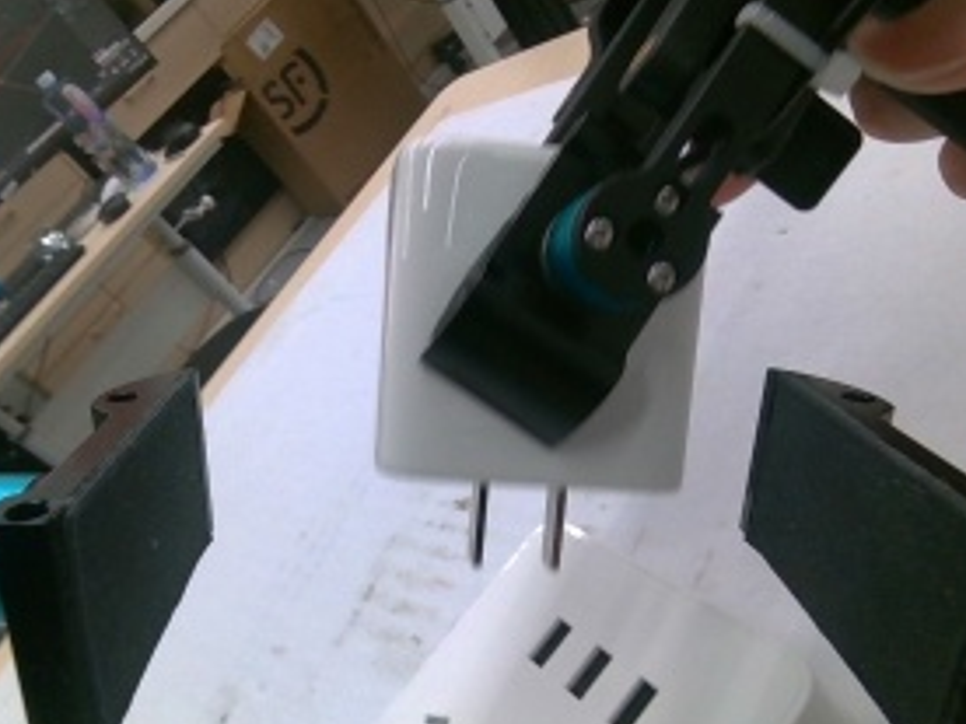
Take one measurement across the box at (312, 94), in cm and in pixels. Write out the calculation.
Actual span: about 56.0 cm
Edges: (255, 145), (379, 38)
Span in pixels = sqrt((379 - 255)^2 + (145 - 38)^2) = 164 px
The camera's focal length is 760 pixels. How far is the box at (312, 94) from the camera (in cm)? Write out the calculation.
Distance = focal length * actual span / span in pixels = 760 * 56.0 / 164 = 259.5 cm
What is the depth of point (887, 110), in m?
0.132
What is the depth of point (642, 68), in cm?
9.6
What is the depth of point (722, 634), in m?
0.165
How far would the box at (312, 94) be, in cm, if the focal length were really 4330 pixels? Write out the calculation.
Distance = focal length * actual span / span in pixels = 4330 * 56.0 / 164 = 1478.5 cm
